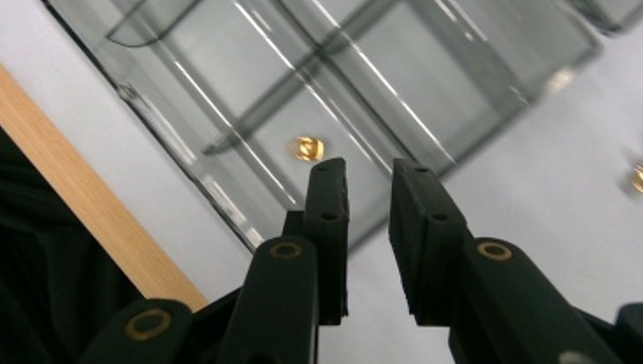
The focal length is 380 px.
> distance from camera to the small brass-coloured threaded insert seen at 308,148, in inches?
6.4in
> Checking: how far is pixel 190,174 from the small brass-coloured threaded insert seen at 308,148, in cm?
5.5cm
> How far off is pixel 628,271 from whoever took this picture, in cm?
15.2cm
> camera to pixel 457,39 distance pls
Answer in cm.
15.1cm
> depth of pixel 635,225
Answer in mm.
150mm
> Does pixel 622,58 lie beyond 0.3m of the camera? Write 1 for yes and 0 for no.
0
